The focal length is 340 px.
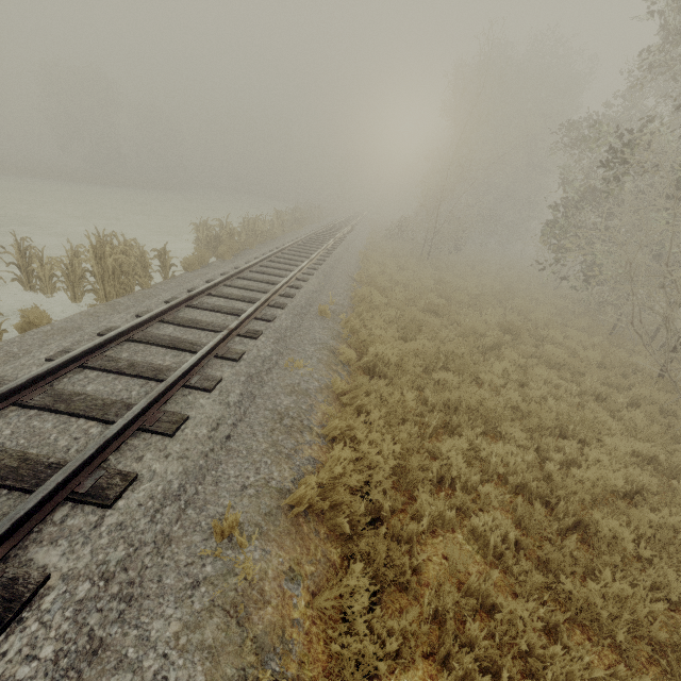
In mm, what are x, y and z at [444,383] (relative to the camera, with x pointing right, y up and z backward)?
(2299, -955, -7547)

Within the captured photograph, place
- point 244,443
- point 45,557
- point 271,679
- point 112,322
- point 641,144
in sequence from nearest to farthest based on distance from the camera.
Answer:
point 271,679 < point 45,557 < point 244,443 < point 112,322 < point 641,144

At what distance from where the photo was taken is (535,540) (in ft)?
13.8

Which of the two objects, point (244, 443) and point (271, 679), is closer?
point (271, 679)

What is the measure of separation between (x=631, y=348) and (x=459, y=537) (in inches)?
446

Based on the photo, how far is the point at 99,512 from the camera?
9.92 feet

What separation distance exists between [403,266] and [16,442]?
16.9 metres

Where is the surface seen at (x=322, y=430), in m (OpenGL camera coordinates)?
(-0.25, -1.29, -4.88)

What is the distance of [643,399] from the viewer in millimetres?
7754

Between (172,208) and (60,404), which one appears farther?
(172,208)

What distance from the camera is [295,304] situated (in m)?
9.02

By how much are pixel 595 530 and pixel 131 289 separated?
37.5ft

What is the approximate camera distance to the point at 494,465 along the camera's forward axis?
16.4ft

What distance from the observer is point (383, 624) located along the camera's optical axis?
2.89 m

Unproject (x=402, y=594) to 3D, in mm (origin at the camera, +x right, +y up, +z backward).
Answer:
(633, -2582, -3465)

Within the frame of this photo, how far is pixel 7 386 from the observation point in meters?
4.00

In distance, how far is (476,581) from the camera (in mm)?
3701

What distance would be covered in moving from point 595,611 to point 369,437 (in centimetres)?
281

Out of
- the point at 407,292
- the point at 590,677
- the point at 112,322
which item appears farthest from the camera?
the point at 407,292

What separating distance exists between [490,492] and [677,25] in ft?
39.8

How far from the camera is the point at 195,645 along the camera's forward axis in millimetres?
2412
